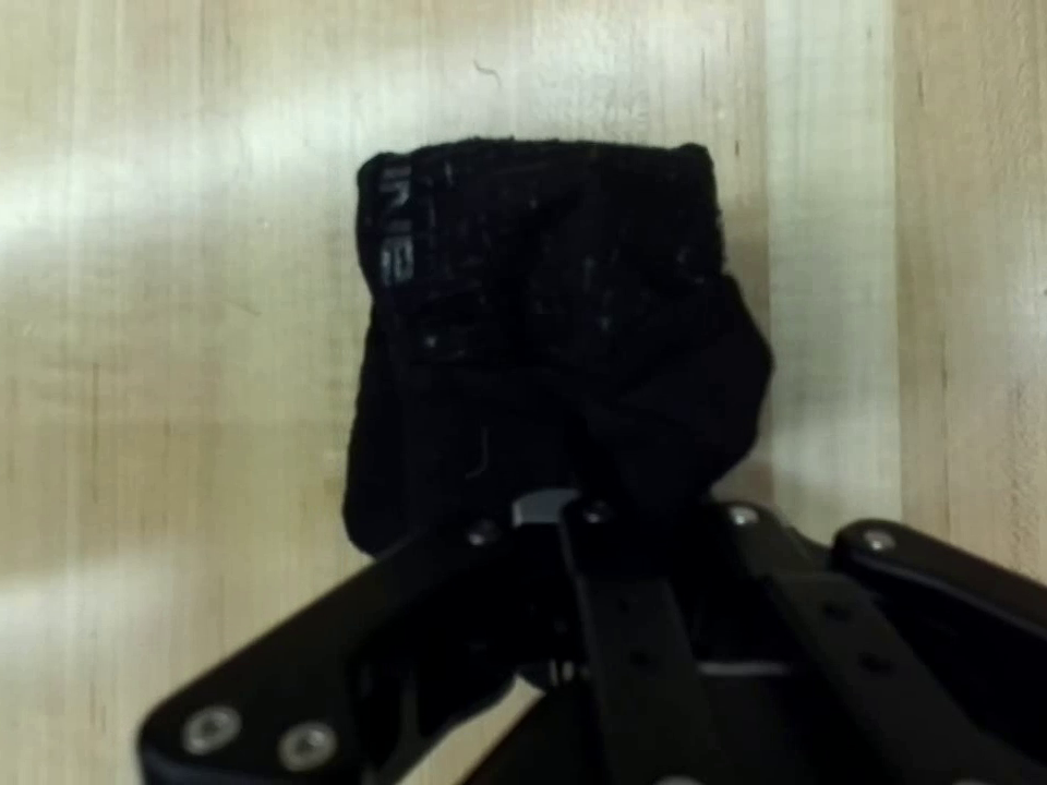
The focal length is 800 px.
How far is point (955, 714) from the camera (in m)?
0.077
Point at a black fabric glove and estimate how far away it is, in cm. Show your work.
Pixel: (565, 369)
Edges: (556, 486), (564, 143)
Apparent size = sqrt((564 - 556)**2 + (486 - 143)**2) = 343 px
Actual size ~ 5.9 cm
Depth = focal length * actual size / apparent size = 800 * 5.9 / 343 = 13.8 cm
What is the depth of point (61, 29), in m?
0.214
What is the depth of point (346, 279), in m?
0.198
